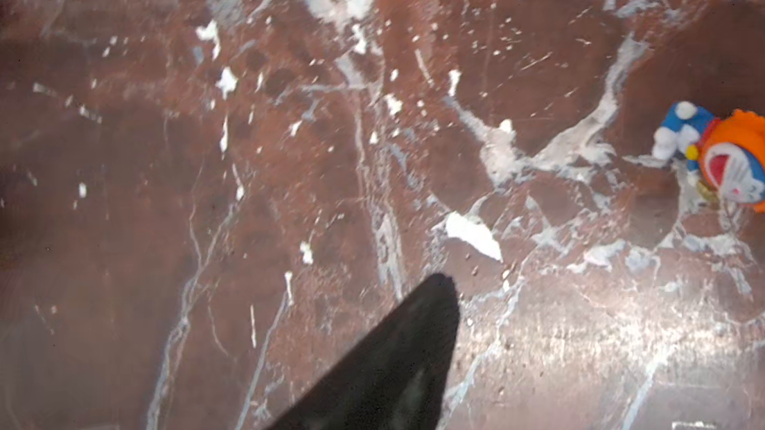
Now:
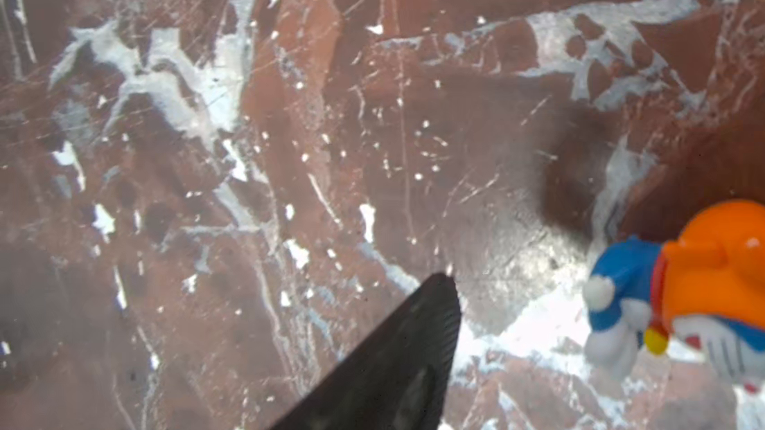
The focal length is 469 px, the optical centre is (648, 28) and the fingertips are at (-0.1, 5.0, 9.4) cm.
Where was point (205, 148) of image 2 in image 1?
[336, 30]
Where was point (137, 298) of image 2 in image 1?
[239, 141]
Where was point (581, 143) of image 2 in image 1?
[606, 35]
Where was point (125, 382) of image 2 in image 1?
[204, 212]
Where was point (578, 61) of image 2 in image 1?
out of view
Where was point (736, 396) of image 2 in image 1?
[680, 188]
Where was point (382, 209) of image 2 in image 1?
[465, 73]
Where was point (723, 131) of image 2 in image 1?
[686, 31]
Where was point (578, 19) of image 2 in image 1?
out of view
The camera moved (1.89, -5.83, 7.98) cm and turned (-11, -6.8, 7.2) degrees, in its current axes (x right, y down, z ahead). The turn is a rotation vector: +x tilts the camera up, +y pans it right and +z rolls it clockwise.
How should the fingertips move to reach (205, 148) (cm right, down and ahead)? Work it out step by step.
In image 1: (336, 30)
Lens distortion: small
Corrected for the turn = (336, 30) rotated by (11, 6.8, -7.2) degrees = (405, -24)
Shift in x = 405 - 205 = 200 px
Pixels from centre = 405 - 648 = -243 px
Depth = (focal length × move right - pixels from centre × move ahead) / shift = (469 × 1.89 - (-243) × 7.98) / 200 = (886.41 - (-1939.14)) / 200 = 2825.55 / 200 = 14.1 cm
Right of the camera ≈ -13.3 cm
Down from the camera ≈ 3.4 cm
From the fingertips = (right, down, depth) - fingertips = (-13.3, 3.4, 14.1) - (-0.1, 5.0, 9.4) = (-13.2, -1.6, 4.7) cm
Between the fingers? no
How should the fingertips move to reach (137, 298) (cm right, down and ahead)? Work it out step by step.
In image 1: (239, 141)
Lens distortion: small
Corrected for the turn = (239, 141) rotated by (11, 6.8, -7.2) degrees = (349, 84)
Shift in y = 84 - 298 = -214 px
Pixels from centre = 84 - 28 = 56 px
Depth = (focal length × move down - pixels from centre × move ahead) / shift = (469 × (-5.83) - 56 × 7.98) / (-214) = (-2734.27 - 446.88) / (-214) = -3181.15 / (-214) = 14.9 cm
Right of the camera ≈ -16.3 cm
Down from the camera ≈ 8.0 cm
From the fingertips = (right, down, depth) - fingertips = (-16.3, 8.0, 14.9) - (-0.1, 5.0, 9.4) = (-16.2, 3.0, 5.5) cm
Between the fingers? no
